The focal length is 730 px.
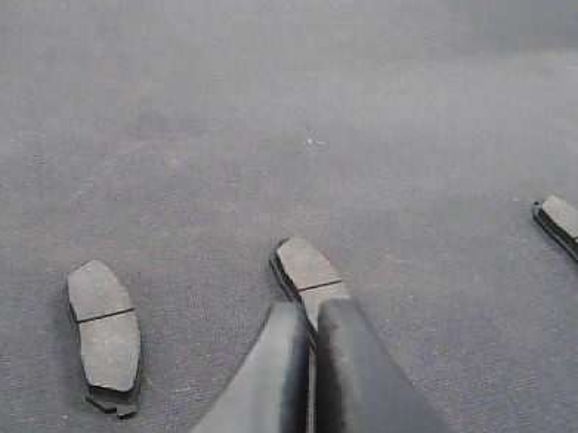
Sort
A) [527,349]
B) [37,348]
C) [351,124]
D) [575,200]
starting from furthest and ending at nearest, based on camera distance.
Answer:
[351,124]
[575,200]
[527,349]
[37,348]

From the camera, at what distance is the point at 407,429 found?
86 mm

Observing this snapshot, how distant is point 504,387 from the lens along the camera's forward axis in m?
0.45

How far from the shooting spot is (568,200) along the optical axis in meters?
0.61

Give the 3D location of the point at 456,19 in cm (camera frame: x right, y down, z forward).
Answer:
(20.6, -24.3, 88.4)

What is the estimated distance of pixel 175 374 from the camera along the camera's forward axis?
428 millimetres

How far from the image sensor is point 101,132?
59.9cm

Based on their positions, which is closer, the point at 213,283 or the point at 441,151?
the point at 213,283

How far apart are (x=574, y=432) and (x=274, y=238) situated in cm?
22.9

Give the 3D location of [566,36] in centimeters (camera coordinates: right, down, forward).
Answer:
(34.7, -22.5, 89.1)

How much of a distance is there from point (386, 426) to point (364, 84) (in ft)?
2.16

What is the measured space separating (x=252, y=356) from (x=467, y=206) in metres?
0.50

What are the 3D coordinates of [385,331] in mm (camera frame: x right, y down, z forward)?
(62, 74, 473)

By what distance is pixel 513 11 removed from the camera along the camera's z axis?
3.054 ft

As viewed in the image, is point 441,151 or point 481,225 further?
point 441,151

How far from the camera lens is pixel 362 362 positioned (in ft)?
0.34

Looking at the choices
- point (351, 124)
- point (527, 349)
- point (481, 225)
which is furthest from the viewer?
point (351, 124)

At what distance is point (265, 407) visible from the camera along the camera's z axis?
9.5 centimetres

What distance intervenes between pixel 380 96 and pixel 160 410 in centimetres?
40.6

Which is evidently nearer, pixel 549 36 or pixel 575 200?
pixel 575 200

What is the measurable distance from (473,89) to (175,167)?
34.2 centimetres

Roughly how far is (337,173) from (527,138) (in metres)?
0.21

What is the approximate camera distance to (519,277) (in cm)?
53.0
